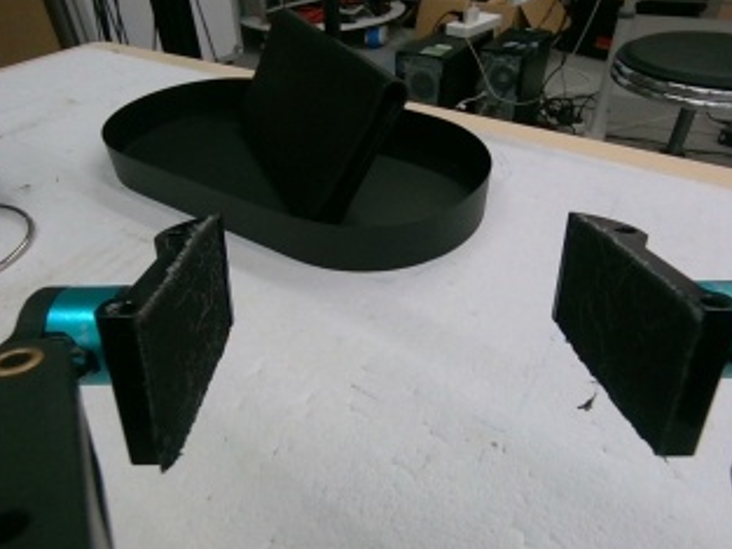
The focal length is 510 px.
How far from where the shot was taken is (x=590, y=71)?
2.317 metres

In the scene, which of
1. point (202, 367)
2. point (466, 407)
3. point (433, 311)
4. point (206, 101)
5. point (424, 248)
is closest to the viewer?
point (202, 367)

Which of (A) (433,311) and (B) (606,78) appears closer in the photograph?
(A) (433,311)

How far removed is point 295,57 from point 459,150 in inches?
5.18

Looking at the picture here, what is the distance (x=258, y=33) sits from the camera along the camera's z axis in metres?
2.625

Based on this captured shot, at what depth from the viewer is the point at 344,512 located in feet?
0.576

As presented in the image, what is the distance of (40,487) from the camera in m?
0.050

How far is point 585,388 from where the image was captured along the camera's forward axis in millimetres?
213

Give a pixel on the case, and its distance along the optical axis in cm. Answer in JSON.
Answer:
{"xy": [319, 110], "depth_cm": 31.6}

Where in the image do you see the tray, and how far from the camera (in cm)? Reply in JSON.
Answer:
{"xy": [419, 230], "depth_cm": 26.6}

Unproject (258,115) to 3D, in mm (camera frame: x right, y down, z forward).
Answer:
(-84, -124, 392)

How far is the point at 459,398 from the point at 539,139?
305 millimetres

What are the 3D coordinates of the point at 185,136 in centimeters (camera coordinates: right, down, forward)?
(-15.1, -11.6, 42.0)

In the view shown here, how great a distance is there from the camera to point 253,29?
2596mm

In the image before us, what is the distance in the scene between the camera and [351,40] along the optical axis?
2932 millimetres

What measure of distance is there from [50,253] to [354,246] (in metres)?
0.186

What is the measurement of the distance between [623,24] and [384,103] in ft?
5.103

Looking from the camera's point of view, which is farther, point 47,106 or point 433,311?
point 47,106

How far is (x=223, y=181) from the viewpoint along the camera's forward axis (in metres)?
0.361
